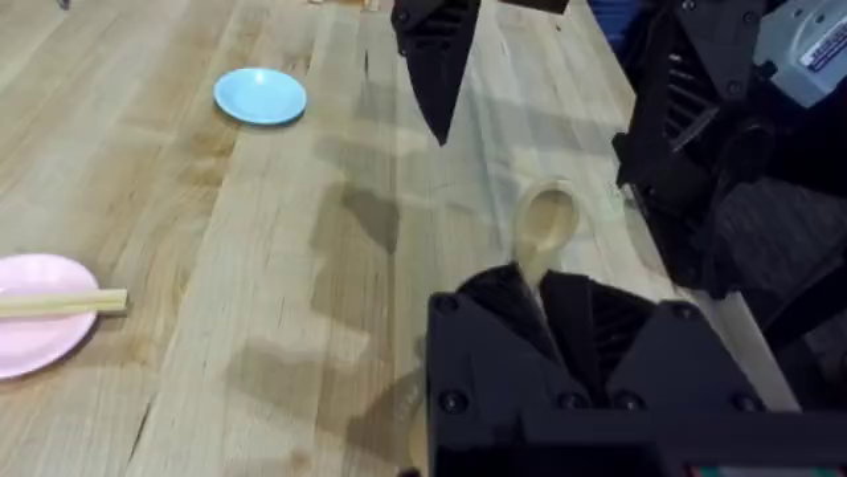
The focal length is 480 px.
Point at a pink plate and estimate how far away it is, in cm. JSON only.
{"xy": [36, 342], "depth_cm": 26.7}
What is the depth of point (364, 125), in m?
0.458
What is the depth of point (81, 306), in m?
0.274
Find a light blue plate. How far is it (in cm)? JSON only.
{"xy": [260, 94], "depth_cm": 44.5}
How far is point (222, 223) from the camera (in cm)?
35.1
